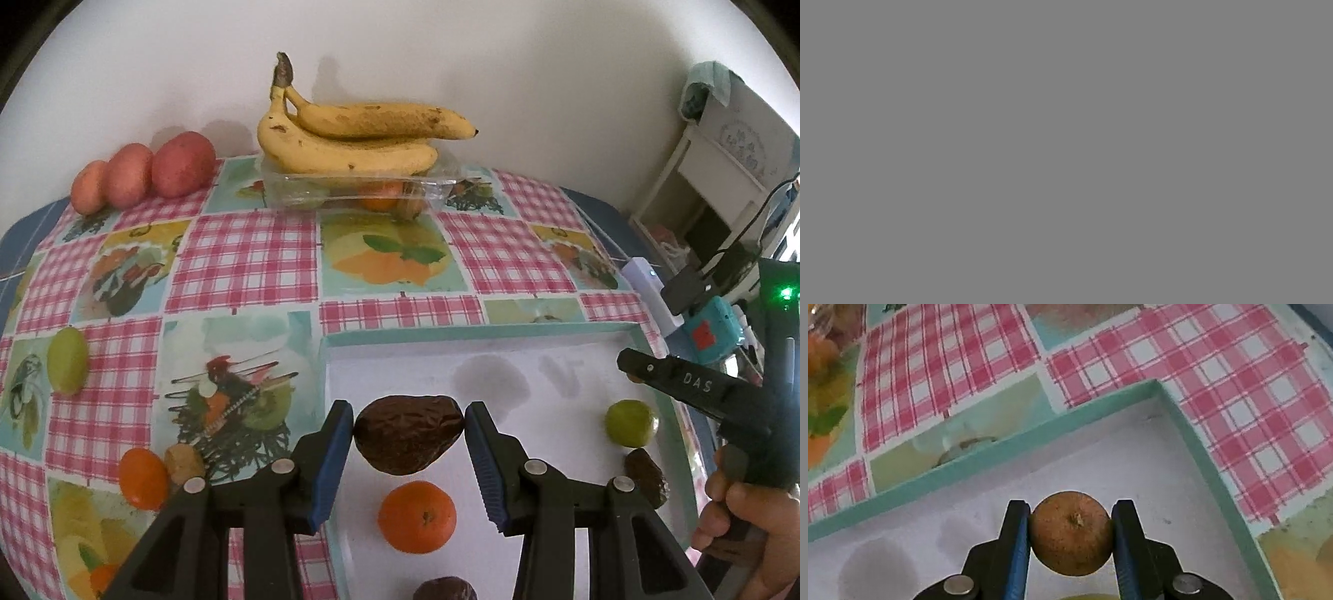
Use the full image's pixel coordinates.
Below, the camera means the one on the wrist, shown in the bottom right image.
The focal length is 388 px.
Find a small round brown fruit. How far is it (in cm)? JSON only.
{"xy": [1071, 540], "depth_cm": 10.2}
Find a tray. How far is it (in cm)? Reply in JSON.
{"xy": [955, 471], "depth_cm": 16.5}
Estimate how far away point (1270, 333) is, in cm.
17.7
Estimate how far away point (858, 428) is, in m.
0.221
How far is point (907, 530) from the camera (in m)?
0.183
